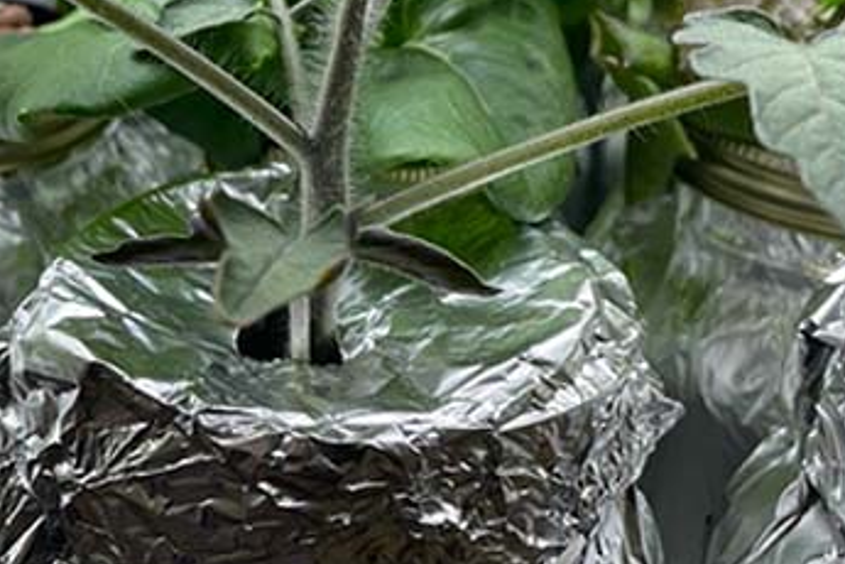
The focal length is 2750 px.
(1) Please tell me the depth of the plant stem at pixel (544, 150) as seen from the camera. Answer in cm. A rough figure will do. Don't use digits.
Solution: Forty-four centimetres.
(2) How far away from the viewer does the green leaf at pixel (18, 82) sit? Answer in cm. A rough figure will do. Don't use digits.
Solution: Fifty-one centimetres.
